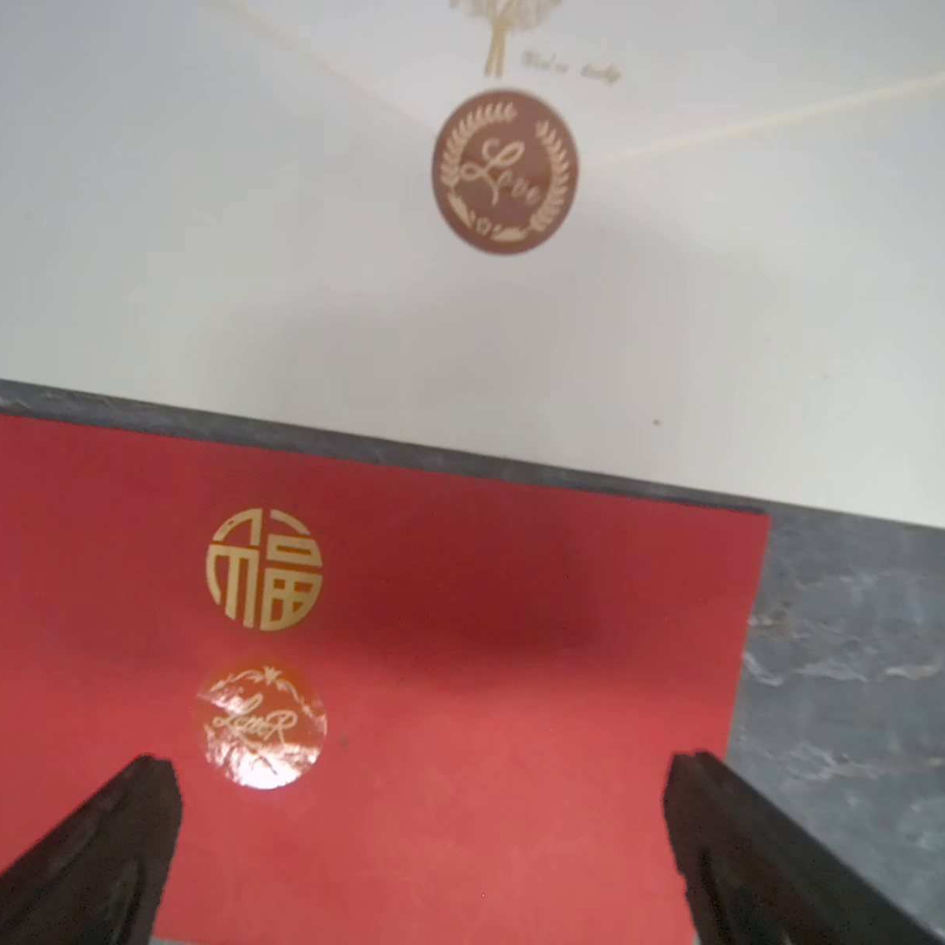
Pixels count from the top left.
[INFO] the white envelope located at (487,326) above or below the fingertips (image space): above
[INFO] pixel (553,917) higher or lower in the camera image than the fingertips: lower
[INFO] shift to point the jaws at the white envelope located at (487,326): 1.4 centimeters right, 6.4 centimeters up
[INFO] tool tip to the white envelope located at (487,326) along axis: 5.1 centimeters
